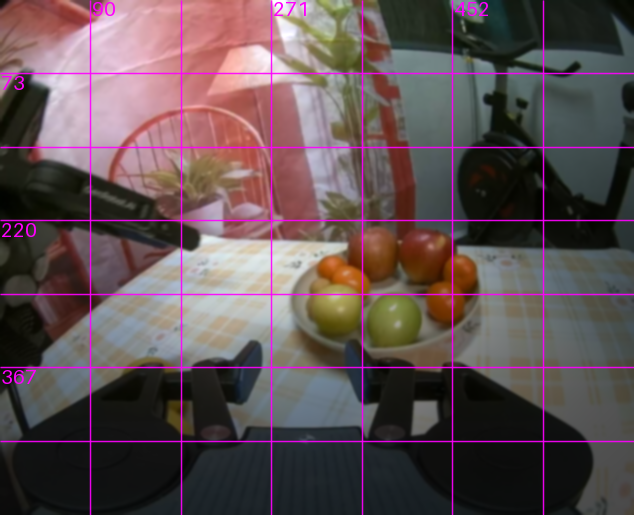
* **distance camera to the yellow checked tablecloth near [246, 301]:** 14.5 in.
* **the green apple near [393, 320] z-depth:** 8.7 in.
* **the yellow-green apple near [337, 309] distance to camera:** 9.8 in.
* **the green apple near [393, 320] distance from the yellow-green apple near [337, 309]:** 2.0 in.
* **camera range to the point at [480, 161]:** 41.2 in.
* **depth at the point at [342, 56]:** 26.7 in.
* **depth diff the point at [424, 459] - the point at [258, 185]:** -26.9 in.
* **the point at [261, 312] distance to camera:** 13.4 in.
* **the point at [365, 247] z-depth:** 12.3 in.
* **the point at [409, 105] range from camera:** 43.9 in.
